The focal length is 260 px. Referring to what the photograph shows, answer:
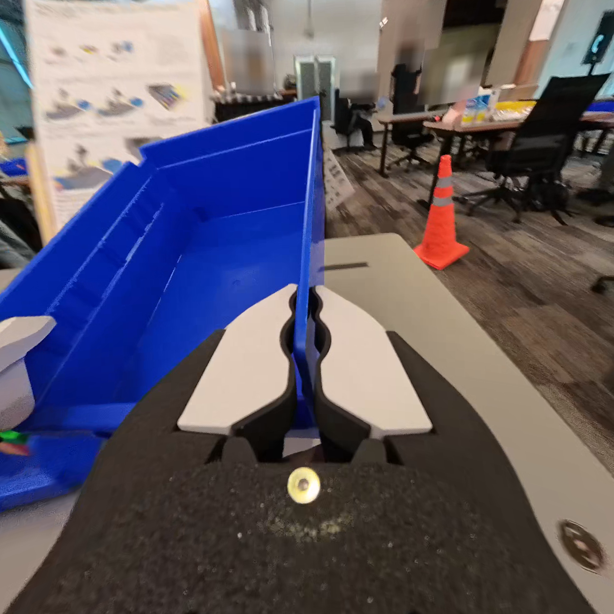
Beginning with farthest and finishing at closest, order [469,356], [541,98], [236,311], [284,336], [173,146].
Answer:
[541,98], [469,356], [173,146], [236,311], [284,336]

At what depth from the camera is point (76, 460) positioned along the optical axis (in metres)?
0.268

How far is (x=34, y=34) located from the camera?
0.431m

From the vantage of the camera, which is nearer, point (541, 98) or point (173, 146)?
point (173, 146)

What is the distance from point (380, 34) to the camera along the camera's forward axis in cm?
484.8

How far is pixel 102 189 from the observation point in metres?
0.245

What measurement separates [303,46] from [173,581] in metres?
6.836

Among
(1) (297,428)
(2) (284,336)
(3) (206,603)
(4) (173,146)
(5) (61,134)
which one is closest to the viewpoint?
(3) (206,603)

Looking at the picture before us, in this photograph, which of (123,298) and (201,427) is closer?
(201,427)

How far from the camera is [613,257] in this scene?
182.6 cm

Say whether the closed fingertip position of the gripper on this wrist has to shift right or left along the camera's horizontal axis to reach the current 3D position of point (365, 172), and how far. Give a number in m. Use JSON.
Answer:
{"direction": "right", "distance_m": 0.990}

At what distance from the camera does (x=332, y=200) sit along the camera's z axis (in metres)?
2.416

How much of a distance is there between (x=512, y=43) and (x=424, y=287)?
6301 mm

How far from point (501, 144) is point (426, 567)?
10.617ft

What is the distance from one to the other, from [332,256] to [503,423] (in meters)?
0.490

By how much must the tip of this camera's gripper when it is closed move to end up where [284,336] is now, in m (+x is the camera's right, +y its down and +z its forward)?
(-0.007, 0.020, -0.049)

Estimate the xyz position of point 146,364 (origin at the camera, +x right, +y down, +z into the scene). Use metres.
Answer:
(-0.145, 0.052, 0.232)

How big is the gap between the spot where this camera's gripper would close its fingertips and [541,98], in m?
2.825

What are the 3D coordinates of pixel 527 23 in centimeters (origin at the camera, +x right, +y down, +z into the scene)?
(328.4, -423.3, 384.2)

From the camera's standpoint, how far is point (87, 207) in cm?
22.8

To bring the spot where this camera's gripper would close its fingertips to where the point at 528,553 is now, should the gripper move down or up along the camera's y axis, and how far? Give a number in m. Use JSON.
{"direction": "down", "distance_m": 0.052}

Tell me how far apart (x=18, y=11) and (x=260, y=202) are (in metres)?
7.714

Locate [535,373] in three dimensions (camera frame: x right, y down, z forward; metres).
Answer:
(1.026, 0.301, 1.156)

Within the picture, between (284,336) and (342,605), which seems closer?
(342,605)

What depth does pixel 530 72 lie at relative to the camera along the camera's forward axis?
157.84 inches

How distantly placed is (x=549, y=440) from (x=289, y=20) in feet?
22.292

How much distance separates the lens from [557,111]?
6.362 feet
